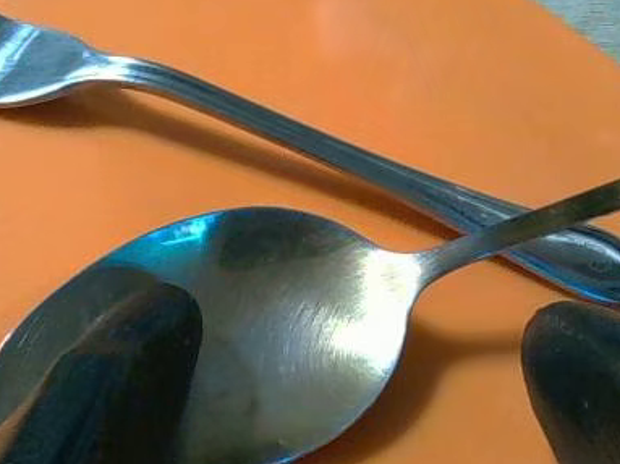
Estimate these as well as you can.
In the actual world, the fork at (190,89) is how far from the spoon at (256,333)? A rough figure will do. Tell me briefly.
Answer: Roughly 2 in.
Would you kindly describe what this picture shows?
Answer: A shiny metal spoon lies across the handle of another metal utensil on an orange surface, with two dark gripper fingertips in the foreground.
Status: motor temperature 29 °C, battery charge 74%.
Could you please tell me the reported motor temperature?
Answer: 29 °C
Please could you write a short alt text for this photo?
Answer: Close-up of a metal spoon and another piece of cutlery on an orange surface, with dark gripper tips at the edge.
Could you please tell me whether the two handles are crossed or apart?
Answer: Crossed
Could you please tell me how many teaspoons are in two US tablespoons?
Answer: There are six teaspoons in two US tablespoons.
